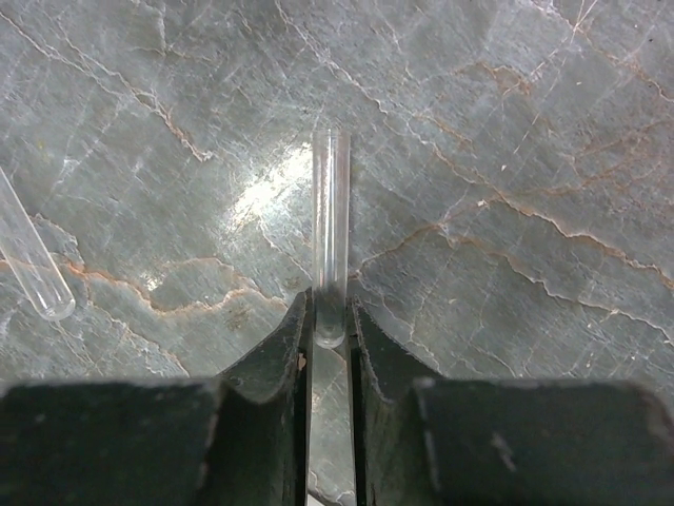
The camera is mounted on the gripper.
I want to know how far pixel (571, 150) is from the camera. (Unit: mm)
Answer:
Maybe 143 mm.
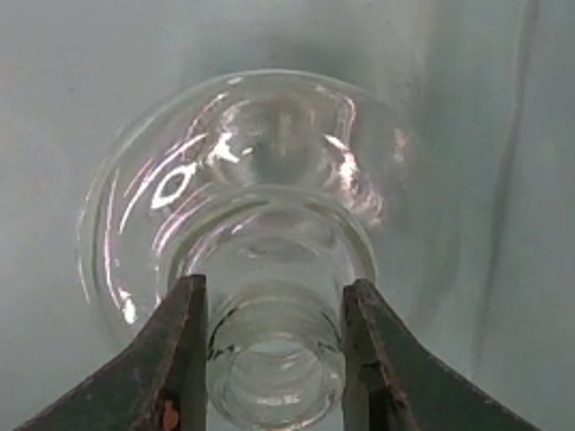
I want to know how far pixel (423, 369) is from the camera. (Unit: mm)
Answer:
Maybe 103 mm.
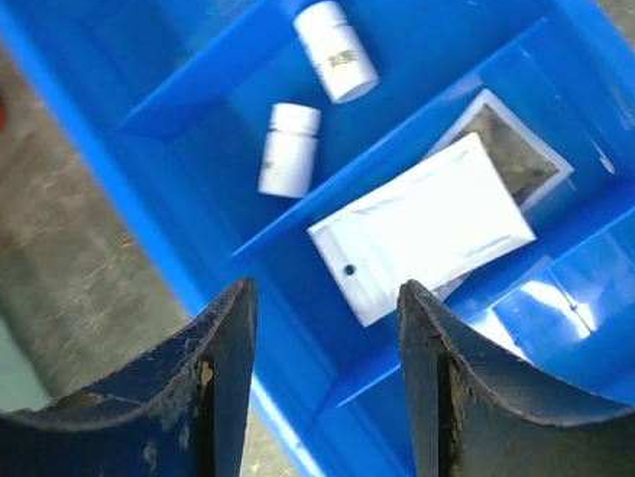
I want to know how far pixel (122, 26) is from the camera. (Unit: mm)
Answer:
Maybe 320 mm.
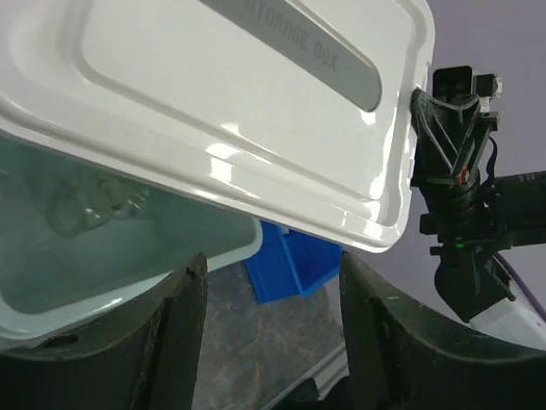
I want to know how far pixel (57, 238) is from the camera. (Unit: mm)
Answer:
Maybe 418 mm.
